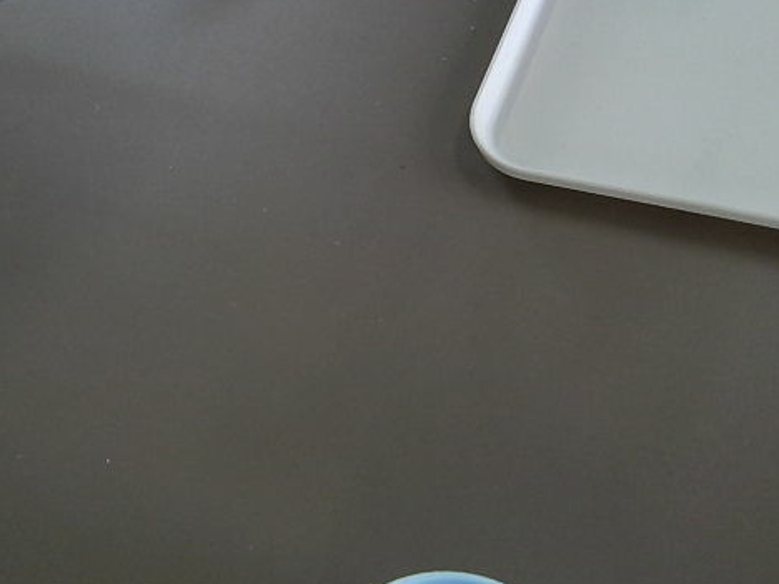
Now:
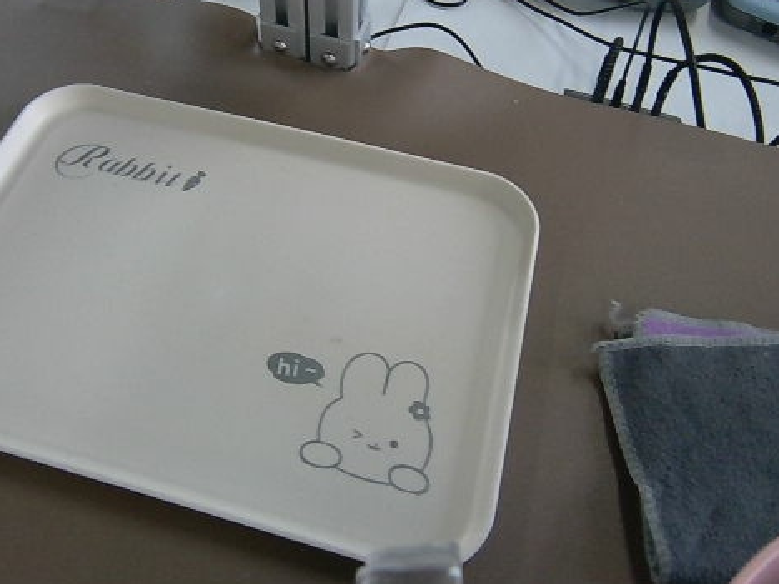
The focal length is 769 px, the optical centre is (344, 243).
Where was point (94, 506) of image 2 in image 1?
[775, 260]
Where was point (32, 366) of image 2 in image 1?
[652, 129]
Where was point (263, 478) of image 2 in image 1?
out of view
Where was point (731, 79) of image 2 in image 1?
out of view
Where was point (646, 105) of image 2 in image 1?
out of view
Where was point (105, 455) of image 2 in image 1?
[772, 209]
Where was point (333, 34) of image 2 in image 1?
out of view
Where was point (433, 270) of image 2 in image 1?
out of view
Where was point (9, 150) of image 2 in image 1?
out of view
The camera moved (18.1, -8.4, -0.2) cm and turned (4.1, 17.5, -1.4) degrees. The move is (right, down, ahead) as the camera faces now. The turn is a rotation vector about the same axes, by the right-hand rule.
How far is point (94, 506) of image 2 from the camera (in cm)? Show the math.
Match in image 1: (775, 260)
Lens distortion: small
Without the rotation = (775, 260) rotated by (-4.1, -17.5, 1.4) degrees = (504, 318)
Shift in x = 504 - 94 = 410 px
Pixels from centre = 504 - 344 = 160 px
Depth = (focal length × move right - pixels from centre × move ahead) / shift = (769 × 18.1 - 160 × (-0.2)) / 410 = (13918.9 - (-32)) / 410 = 13950.9 / 410 = 34.0 cm
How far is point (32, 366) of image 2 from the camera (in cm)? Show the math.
Match in image 1: (652, 129)
Lens distortion: small
Without the rotation = (652, 129) rotated by (-4.1, -17.5, 1.4) degrees = (403, 195)
Shift in x = 403 - 32 = 371 px
Pixels from centre = 403 - 344 = 59 px
Depth = (focal length × move right - pixels from centre × move ahead) / shift = (769 × 18.1 - 59 × (-0.2)) / 371 = (13918.9 - (-11.8)) / 371 = 13930.7 / 371 = 37.5 cm
